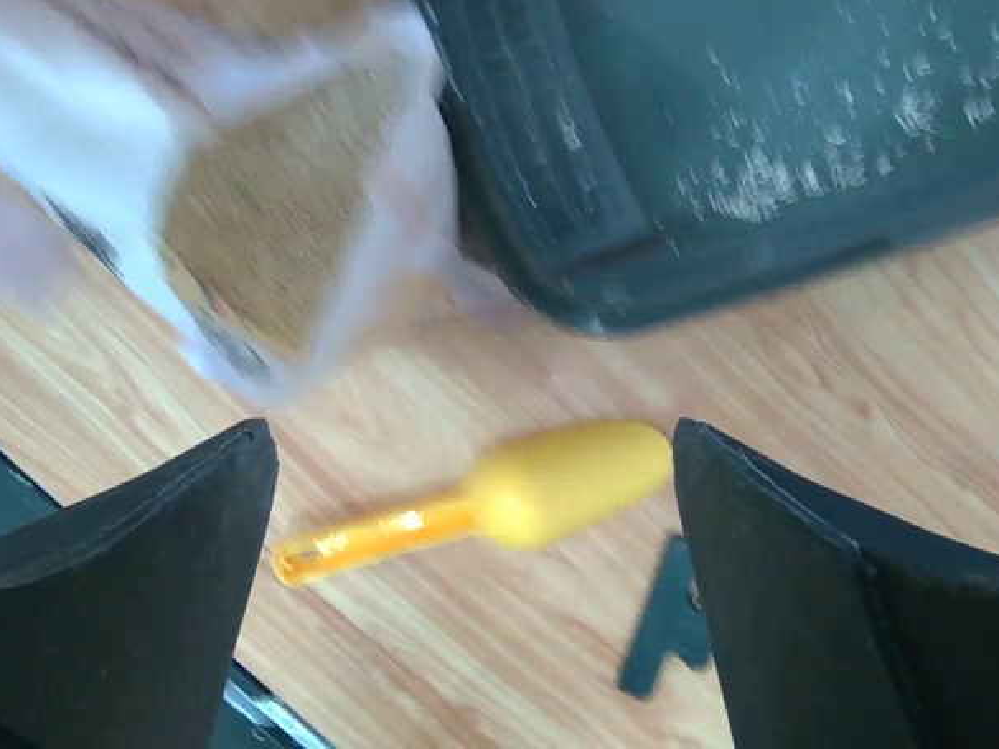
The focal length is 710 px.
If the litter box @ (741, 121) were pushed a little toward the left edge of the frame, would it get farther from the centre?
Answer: no
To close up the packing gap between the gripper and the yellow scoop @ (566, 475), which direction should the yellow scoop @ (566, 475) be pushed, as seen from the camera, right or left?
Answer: left
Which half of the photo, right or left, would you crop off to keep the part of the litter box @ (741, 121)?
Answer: left
